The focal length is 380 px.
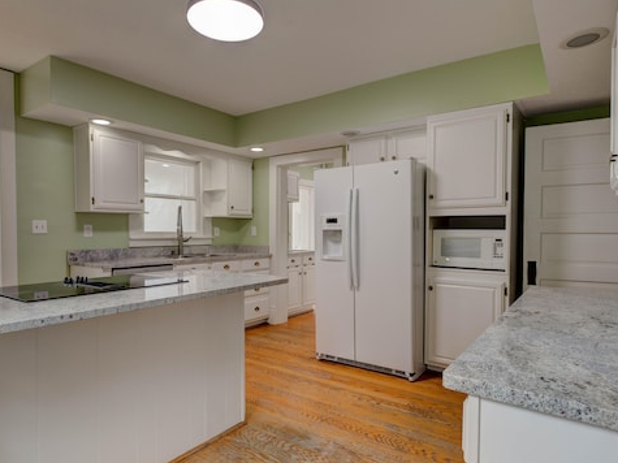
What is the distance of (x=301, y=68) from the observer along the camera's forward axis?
3.11m

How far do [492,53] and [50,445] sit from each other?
11.5 feet

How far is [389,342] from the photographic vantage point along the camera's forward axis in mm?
3141

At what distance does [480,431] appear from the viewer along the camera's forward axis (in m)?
0.80

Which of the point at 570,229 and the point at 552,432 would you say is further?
the point at 570,229

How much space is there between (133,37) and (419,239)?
2.58 metres

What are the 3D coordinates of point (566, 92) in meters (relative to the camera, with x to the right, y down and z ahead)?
(1.81, -0.97, 2.79)

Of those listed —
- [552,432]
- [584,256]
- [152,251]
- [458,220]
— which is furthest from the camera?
[152,251]

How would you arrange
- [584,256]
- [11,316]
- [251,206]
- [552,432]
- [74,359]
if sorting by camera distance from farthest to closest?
1. [251,206]
2. [584,256]
3. [74,359]
4. [11,316]
5. [552,432]

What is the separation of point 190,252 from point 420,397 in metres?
2.94

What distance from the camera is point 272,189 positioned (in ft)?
15.9

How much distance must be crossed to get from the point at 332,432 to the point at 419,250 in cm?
161

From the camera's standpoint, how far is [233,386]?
7.33 ft

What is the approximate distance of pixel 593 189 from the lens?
2.80 m

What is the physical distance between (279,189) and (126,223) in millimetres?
1818

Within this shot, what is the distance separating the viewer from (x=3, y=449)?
1335mm

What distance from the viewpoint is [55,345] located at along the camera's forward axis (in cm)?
148

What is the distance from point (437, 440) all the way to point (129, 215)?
11.0ft

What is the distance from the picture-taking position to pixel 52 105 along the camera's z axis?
2827 millimetres

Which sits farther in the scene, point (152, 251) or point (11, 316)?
point (152, 251)

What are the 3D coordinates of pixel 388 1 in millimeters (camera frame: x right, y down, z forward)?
(451, -1311, 2254)

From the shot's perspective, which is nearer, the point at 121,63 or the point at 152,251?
the point at 121,63

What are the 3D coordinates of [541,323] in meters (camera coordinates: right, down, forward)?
(0.79, 0.32, 1.33)
